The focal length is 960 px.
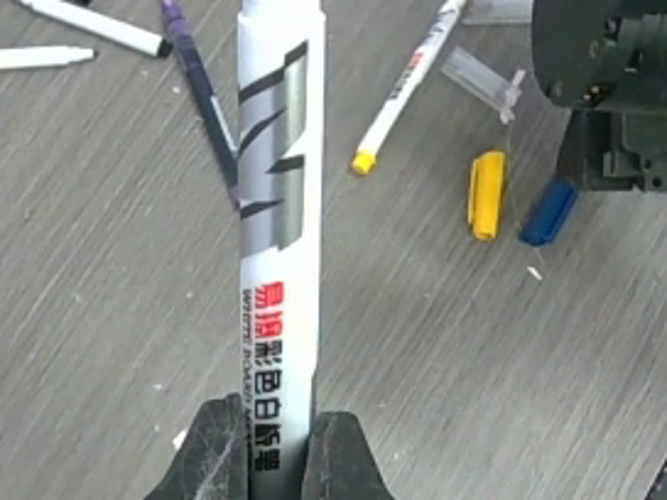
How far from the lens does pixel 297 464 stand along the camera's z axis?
0.424 ft

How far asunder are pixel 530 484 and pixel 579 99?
23.0cm

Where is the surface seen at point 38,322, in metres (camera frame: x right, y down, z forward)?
(-0.135, 0.033, 0.430)

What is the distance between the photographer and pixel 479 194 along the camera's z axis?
463 mm

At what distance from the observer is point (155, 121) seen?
0.464 metres

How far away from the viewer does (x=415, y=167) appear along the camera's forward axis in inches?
18.62

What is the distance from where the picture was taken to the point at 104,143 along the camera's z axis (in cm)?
45.7

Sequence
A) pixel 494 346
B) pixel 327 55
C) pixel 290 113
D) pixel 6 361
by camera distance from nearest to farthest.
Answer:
pixel 290 113, pixel 6 361, pixel 494 346, pixel 327 55

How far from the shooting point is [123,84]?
467 millimetres

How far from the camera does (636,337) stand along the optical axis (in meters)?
0.462

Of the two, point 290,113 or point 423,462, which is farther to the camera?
point 423,462

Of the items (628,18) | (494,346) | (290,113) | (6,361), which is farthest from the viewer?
(494,346)

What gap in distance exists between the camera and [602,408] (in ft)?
1.475

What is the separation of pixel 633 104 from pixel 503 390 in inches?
8.26

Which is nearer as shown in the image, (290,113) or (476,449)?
(290,113)

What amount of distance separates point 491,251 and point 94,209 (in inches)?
7.46

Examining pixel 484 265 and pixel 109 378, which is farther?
pixel 484 265

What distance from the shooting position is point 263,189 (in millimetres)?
115

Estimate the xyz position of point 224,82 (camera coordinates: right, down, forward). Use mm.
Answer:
(-54, -82, 473)

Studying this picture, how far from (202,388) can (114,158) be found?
0.118m

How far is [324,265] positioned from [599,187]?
0.439 feet

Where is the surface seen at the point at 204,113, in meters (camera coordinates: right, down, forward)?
(-0.062, -0.065, 0.462)

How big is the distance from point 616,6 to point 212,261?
0.839ft
